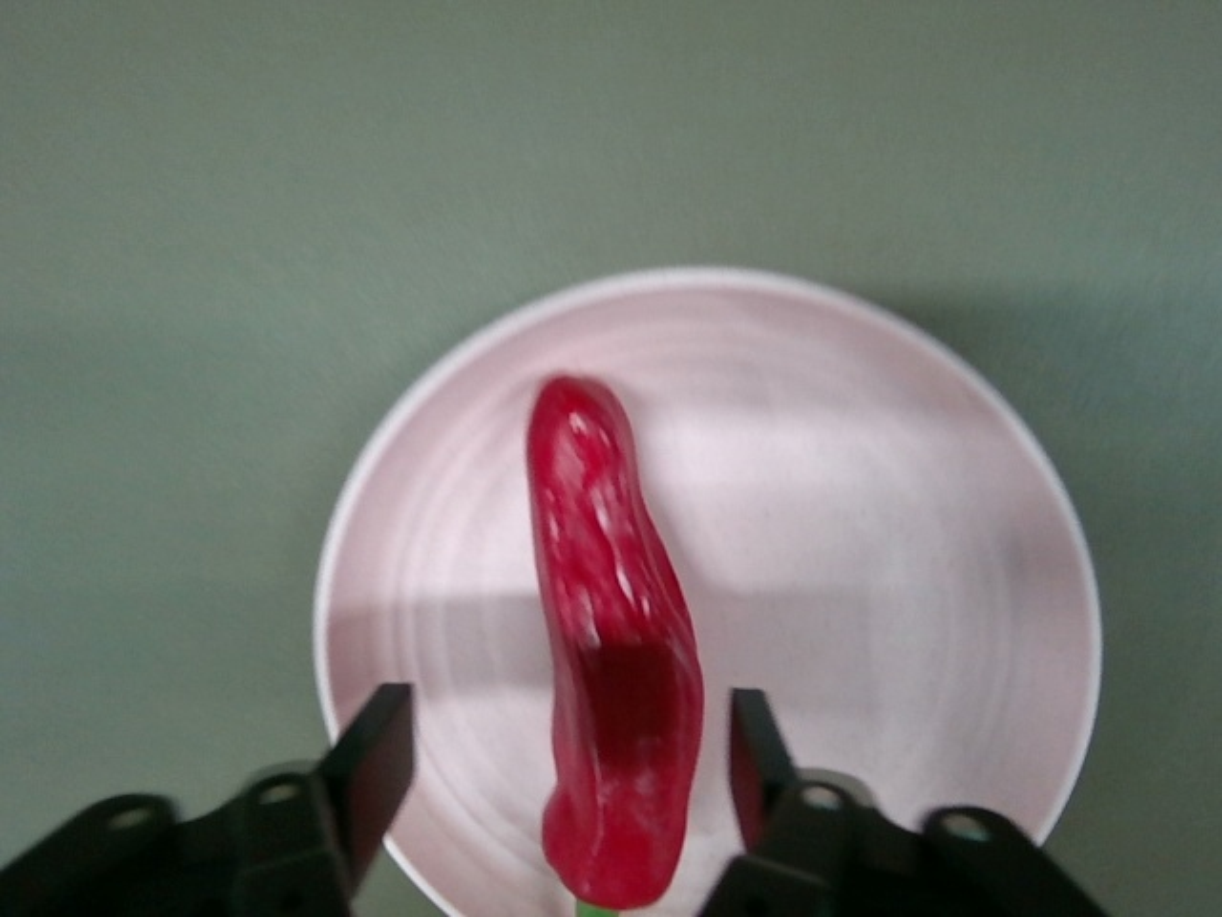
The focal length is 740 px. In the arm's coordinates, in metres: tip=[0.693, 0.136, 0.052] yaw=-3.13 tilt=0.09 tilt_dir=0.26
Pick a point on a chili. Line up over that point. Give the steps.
Chili: pixel (611, 650)
Going straight down, the gripper lands at: (579, 718)
Gap right in the picture ≈ 0.009 m
Gap up in the picture ≈ 0.018 m
Picture right, in the arm's axes = (cos(yaw), sin(yaw)) = (cos(-3.13), sin(-3.13)) = (-1.000, -0.012)
Picture up, in the arm's axes = (-sin(yaw), cos(yaw)) = (0.012, -1.000)
Move = gap right × picture right + gap up × picture up = 0.009 × (-1.000, -0.012) + 0.018 × (0.012, -1.000) = (-0.009, -0.018) m
New position = tip + move = (0.693, 0.136) + (-0.009, -0.018) = (0.684, 0.118) m
Distance to move = √((-0.009)² + (-0.018)²) = 0.02012 m
Lined up to begin with (within 0.02 m)? 0.02012 ≥ 0.02, so no
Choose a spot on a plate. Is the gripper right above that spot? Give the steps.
Plate: pixel (860, 574)
Going straight down, the gripper lands at: (579, 718)
Gap right in the picture ≈ 0.073 m
Gap up in the picture ≈ 0.027 m
Picture right, in the arm's axes = (cos(yaw), sin(yaw)) = (cos(-3.13), sin(-3.13)) = (-1.000, -0.012)
Picture up, in the arm's axes = (-sin(yaw), cos(yaw)) = (0.012, -1.000)
Move = gap right × picture right + gap up × picture up = 0.073 × (-1.000, -0.012) + 0.027 × (0.012, -1.000) = (-0.073, -0.028) m
New position = tip + move = (0.693, 0.136) + (-0.073, -0.028) = (0.620, 0.108) m
Distance to move = √((-0.073)² + (-0.028)²) = 0.078 m
Lined up (within 0.02 m)? 0.078 ≥ 0.02, so no
